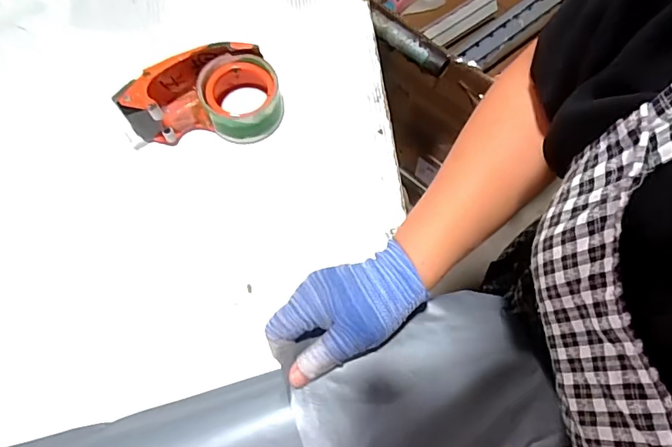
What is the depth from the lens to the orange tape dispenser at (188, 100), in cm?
50.8
